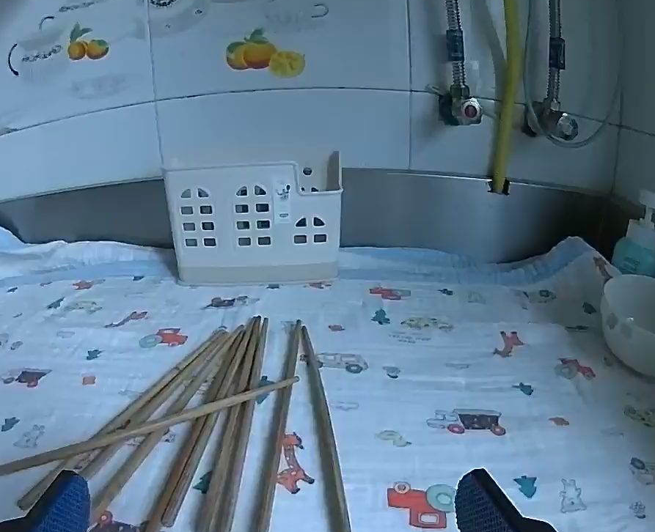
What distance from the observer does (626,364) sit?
35.8 cm

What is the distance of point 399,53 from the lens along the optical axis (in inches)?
20.92

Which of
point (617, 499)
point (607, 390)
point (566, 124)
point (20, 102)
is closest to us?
point (617, 499)

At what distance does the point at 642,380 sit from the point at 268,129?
20.26 inches

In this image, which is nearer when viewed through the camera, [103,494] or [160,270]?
[103,494]

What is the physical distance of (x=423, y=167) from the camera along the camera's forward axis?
588mm

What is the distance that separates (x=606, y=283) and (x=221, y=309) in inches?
15.77

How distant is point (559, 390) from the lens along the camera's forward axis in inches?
13.09

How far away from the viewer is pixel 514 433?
0.29 meters

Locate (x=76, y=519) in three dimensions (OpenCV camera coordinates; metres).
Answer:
(-0.058, 0.058, 0.081)

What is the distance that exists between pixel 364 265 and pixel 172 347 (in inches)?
10.64

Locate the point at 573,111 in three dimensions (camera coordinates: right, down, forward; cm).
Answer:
(34.7, -23.0, 54.4)

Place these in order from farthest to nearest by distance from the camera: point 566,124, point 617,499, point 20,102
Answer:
point 20,102 > point 566,124 > point 617,499

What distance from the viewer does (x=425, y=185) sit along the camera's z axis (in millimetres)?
571

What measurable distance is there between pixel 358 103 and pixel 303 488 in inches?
18.34

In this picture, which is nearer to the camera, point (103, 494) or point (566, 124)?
point (103, 494)

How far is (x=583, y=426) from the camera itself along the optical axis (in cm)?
29.1

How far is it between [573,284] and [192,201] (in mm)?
448

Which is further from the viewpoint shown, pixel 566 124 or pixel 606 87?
pixel 606 87

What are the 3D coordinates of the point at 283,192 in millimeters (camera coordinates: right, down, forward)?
(-45, -78, 472)

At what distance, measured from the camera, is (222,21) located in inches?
20.10

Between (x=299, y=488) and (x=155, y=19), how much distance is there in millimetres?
570

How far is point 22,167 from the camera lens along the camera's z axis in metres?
0.57
